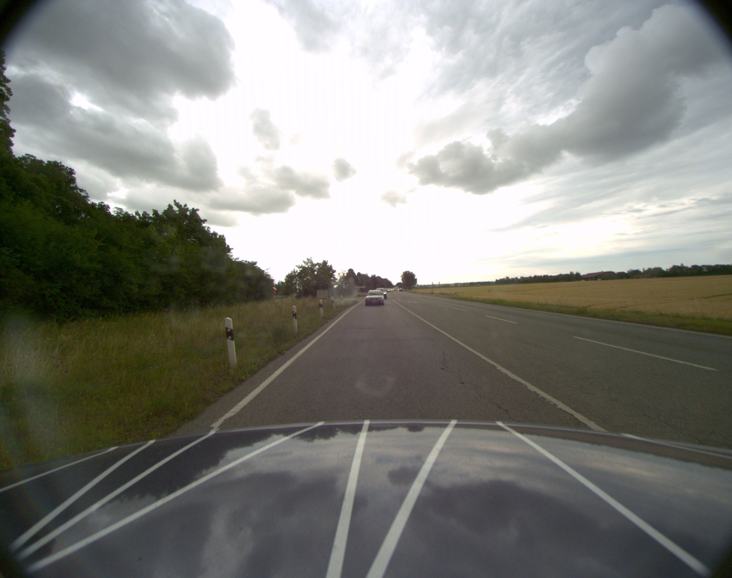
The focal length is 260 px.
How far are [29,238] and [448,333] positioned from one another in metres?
16.2

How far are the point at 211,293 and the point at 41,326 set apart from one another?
10.3 metres

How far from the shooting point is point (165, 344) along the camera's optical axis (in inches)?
303

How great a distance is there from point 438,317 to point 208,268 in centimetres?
1768

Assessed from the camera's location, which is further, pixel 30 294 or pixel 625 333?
pixel 30 294

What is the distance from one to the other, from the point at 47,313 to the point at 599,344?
66.2 ft

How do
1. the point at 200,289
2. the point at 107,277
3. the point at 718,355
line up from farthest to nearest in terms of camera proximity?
the point at 200,289, the point at 107,277, the point at 718,355

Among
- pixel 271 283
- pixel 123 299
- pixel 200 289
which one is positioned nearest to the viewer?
pixel 123 299

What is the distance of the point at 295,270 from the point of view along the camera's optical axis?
214 ft

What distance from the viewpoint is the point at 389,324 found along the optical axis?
38.1 ft

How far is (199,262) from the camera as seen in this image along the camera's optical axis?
62.2 feet

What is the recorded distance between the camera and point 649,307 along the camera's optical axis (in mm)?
15131

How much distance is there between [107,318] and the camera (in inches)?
506

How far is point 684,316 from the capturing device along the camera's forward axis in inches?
450

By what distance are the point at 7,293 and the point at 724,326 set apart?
972 inches

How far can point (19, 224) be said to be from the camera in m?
9.35

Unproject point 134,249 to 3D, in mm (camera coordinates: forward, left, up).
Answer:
(14650, 13289, 2399)

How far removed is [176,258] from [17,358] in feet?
50.6

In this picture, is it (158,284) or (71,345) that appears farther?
(158,284)

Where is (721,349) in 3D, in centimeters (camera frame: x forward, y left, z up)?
(624, -860, -139)

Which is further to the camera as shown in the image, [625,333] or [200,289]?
[200,289]

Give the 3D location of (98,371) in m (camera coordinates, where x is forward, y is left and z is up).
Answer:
(5.21, 5.44, -1.61)

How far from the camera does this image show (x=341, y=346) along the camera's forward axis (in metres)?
7.57
